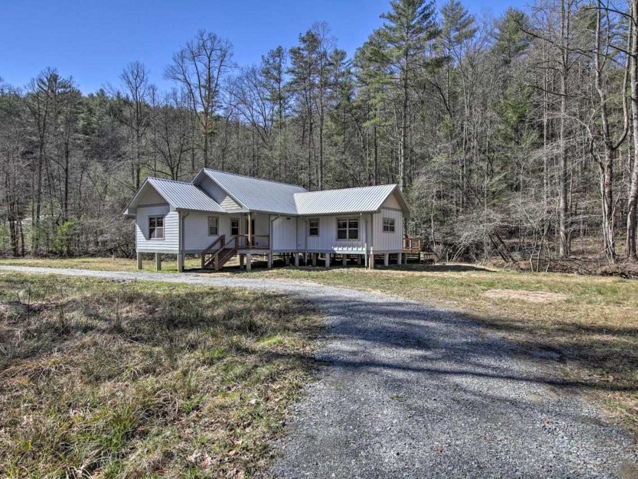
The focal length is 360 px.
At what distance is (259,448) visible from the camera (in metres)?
2.68

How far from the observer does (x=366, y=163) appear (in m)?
30.0

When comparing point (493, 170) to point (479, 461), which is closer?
point (479, 461)

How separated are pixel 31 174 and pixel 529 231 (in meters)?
36.4

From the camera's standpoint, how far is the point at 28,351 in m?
4.39

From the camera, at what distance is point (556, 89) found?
783 inches

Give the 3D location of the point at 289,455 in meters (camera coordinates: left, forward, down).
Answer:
(0.21, 2.59, 1.55)

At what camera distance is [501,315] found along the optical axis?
6.86 meters

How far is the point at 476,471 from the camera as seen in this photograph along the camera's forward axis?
2.36m

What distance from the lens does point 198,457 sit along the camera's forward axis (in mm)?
2564

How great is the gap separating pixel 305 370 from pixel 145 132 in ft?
93.1

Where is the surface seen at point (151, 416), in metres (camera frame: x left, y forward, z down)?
(1.42, 3.09, 1.51)

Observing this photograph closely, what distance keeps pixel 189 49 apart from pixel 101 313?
83.3 ft

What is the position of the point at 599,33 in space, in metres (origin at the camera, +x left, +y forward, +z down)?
(-11.69, 14.89, -8.57)

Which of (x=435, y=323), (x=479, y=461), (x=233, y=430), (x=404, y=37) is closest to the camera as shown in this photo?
(x=479, y=461)

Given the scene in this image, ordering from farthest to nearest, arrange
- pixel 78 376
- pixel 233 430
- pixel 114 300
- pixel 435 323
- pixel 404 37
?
pixel 404 37
pixel 114 300
pixel 435 323
pixel 78 376
pixel 233 430

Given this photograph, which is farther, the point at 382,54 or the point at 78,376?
the point at 382,54

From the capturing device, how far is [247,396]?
11.4 ft

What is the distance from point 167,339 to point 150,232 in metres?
13.8

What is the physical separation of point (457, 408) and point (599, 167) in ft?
60.9

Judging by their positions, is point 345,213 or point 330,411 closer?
point 330,411

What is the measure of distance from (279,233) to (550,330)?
45.6 ft

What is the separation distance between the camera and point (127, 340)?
16.5ft
